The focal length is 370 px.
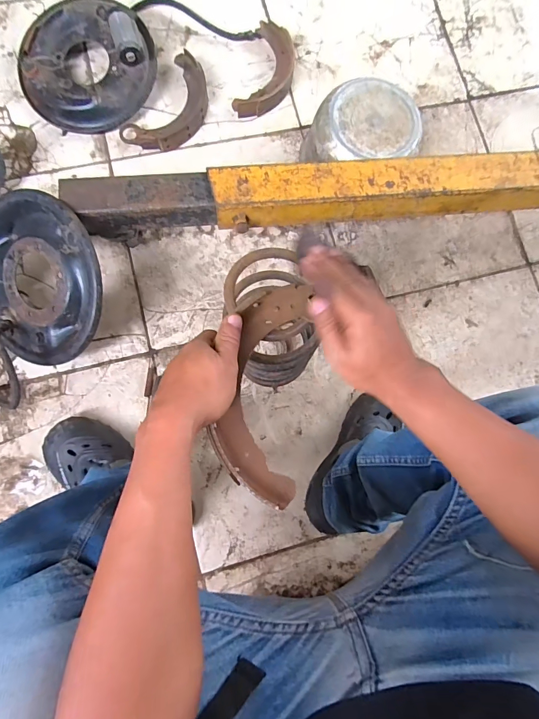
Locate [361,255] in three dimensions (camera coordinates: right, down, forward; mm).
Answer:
(189, -213, 762)

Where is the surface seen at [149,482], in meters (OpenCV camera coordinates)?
(-0.086, 0.088, 0.267)

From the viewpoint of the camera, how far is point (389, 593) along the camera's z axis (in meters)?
0.336

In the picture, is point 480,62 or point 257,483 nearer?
point 257,483

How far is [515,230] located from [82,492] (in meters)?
0.946

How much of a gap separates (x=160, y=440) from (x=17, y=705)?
0.167 meters

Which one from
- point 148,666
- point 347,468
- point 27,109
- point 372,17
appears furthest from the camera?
point 372,17

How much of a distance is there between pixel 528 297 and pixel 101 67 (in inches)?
39.72

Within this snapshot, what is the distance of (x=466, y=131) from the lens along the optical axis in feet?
2.699

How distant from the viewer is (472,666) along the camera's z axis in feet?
0.990

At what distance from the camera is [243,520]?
66.5 centimetres

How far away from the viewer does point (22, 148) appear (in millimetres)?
735

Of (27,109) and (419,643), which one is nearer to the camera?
(419,643)

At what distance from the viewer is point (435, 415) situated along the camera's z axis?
32.2cm

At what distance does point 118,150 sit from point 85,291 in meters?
0.355

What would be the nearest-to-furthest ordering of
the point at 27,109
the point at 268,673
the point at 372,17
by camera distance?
the point at 268,673, the point at 27,109, the point at 372,17

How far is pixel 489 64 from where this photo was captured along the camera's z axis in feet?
2.776

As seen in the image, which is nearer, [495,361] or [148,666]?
[148,666]

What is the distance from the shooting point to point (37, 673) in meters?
0.228

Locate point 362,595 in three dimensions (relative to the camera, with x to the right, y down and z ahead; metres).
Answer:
(0.087, 0.223, 0.351)

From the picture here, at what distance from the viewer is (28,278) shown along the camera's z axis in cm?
70.7

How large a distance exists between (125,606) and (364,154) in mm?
714

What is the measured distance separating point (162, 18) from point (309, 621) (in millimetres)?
1093
